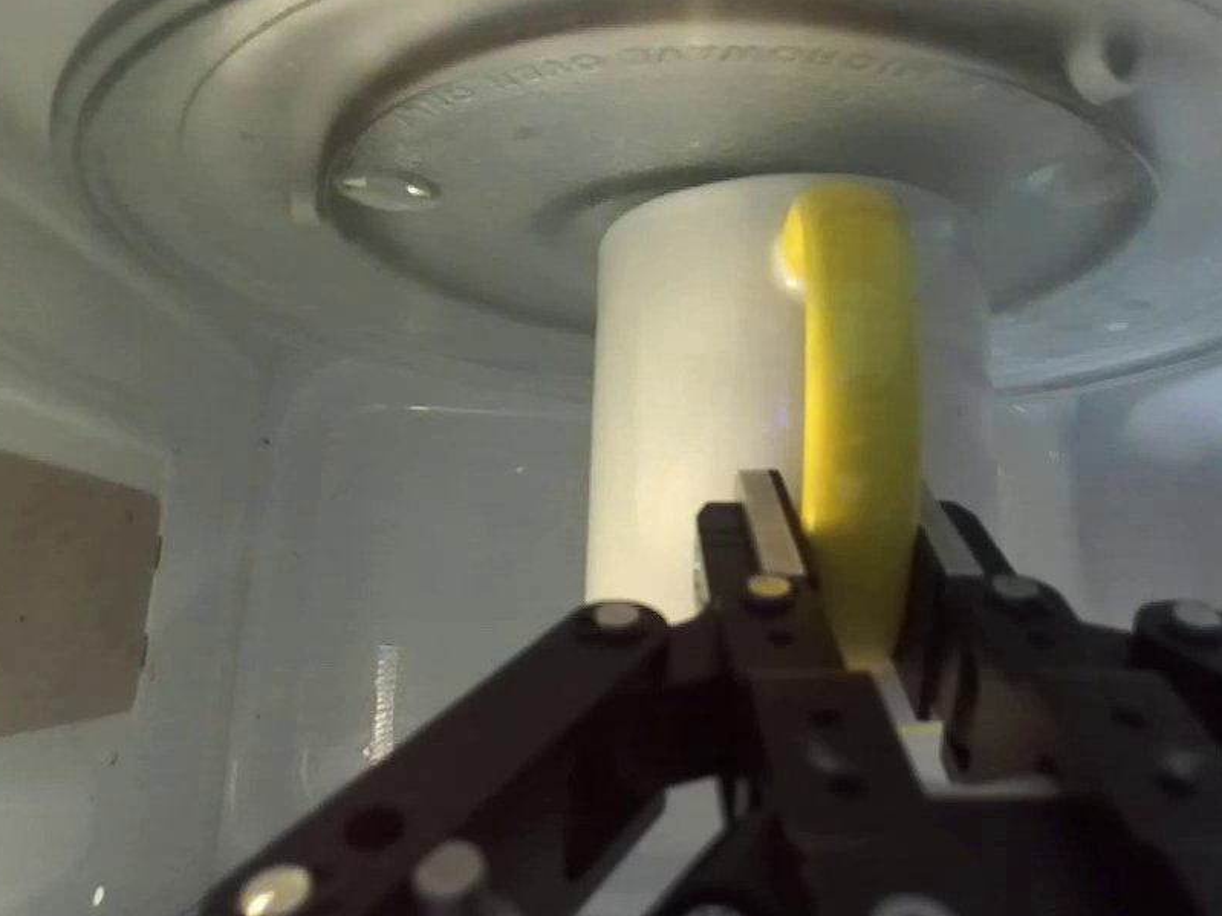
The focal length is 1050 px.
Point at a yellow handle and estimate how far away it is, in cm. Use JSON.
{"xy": [861, 354], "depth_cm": 14.9}
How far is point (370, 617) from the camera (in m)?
0.362
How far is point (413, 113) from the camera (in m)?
0.184
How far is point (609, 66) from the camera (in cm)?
16.6
